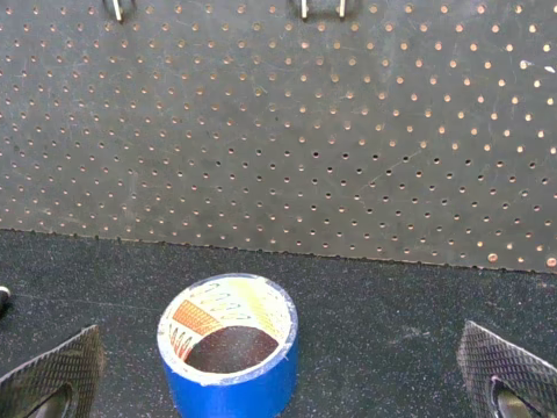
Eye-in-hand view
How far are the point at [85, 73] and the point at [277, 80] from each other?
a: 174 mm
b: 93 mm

a

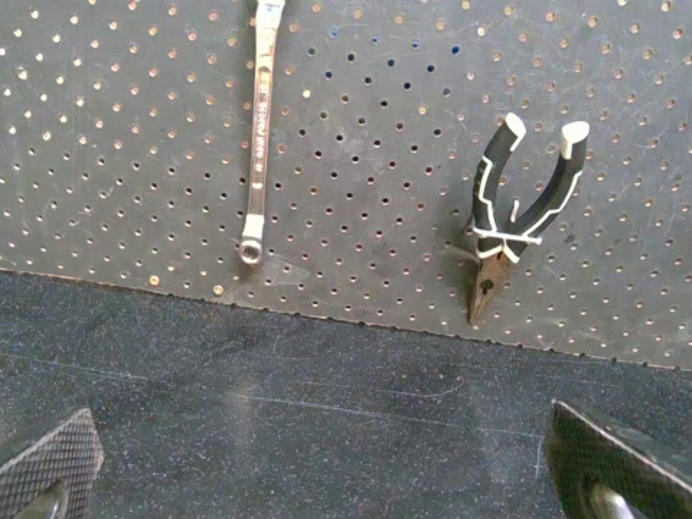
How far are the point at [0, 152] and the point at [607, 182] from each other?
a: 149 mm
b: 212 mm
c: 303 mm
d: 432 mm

d

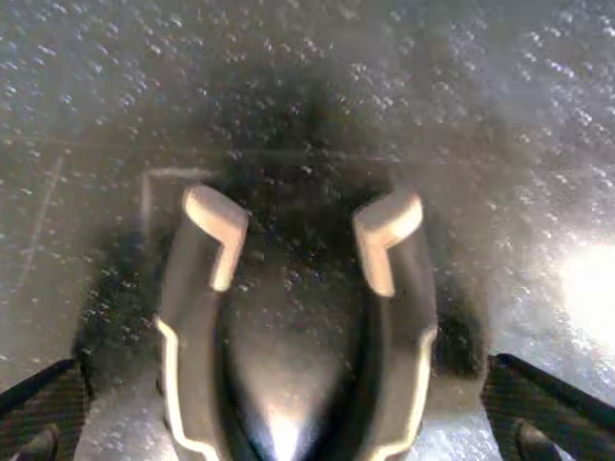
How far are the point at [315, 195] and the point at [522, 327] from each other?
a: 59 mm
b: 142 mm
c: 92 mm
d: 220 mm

a

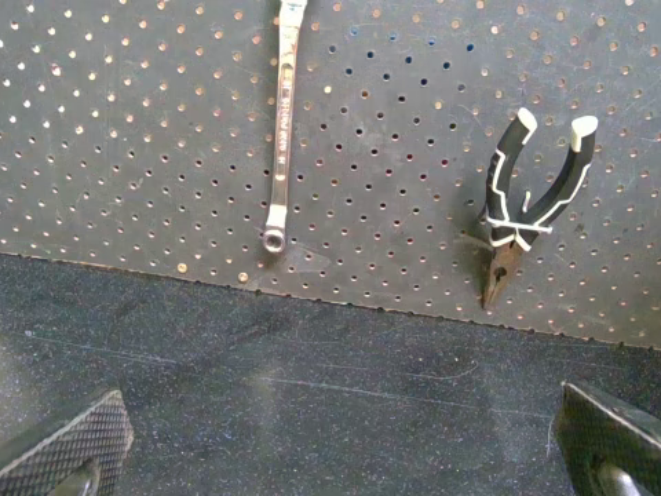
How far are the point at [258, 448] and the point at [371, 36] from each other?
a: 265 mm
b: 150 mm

a

